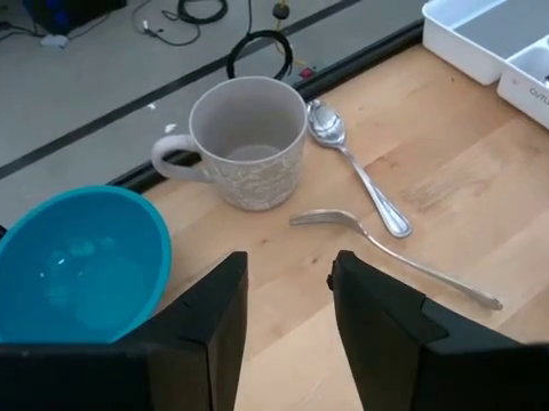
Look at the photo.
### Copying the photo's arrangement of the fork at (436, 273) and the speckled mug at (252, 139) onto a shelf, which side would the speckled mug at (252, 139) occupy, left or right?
left

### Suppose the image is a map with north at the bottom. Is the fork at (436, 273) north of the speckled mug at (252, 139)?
yes

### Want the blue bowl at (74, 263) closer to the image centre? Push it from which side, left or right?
left

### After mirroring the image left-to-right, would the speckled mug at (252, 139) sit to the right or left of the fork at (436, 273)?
right

